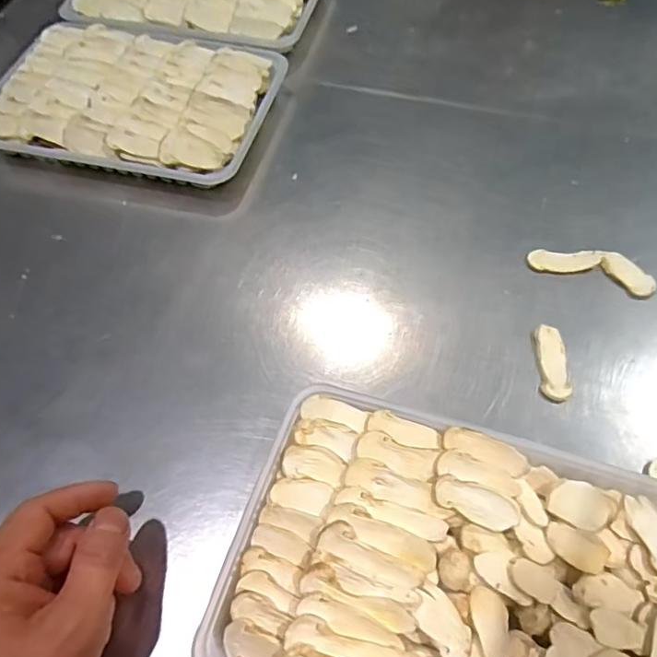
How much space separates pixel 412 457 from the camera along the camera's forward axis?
28.7cm

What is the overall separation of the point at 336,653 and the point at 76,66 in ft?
1.60

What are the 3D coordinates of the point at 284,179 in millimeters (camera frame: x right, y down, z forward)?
(-34, -118, 433)

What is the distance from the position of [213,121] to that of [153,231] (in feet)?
0.33

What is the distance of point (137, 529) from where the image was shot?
30.6 centimetres

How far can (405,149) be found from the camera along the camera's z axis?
1.508 feet

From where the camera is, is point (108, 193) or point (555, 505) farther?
point (108, 193)

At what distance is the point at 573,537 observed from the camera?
0.27 meters

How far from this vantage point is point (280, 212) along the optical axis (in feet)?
1.38

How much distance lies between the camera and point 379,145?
1.500ft

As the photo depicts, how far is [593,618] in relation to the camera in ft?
0.83

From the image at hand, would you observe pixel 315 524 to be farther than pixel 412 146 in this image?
No

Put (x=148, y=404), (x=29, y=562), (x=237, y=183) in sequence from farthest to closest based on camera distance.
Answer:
1. (x=237, y=183)
2. (x=148, y=404)
3. (x=29, y=562)

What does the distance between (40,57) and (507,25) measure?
16.66 inches

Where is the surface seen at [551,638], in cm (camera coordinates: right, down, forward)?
(10.9, 15.1, 25.1)

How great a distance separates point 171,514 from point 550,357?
0.824 feet

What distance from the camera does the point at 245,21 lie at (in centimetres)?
50.4

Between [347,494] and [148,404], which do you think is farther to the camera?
[148,404]

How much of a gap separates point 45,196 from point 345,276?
0.814 ft

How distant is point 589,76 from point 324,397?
0.39m

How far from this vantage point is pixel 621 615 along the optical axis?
250mm

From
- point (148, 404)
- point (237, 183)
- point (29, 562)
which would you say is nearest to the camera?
point (29, 562)

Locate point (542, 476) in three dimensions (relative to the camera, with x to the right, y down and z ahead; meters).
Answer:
(0.119, 0.083, 0.290)
